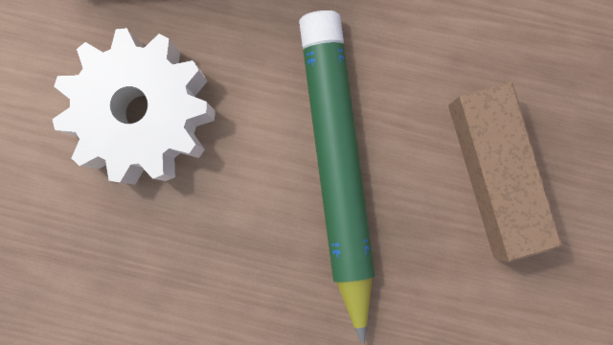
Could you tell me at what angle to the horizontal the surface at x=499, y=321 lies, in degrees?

0

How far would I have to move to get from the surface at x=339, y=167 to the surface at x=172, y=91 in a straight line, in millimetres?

69

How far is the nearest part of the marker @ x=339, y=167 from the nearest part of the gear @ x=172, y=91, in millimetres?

39

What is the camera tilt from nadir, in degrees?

3

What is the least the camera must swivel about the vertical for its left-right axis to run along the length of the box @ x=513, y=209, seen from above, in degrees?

74

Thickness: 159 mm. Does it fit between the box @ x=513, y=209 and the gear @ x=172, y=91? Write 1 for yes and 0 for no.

0

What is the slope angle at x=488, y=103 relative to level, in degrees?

0

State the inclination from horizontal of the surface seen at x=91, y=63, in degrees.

0

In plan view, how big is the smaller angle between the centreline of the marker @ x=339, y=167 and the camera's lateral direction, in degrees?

83

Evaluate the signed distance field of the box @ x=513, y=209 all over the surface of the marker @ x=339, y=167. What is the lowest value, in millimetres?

39

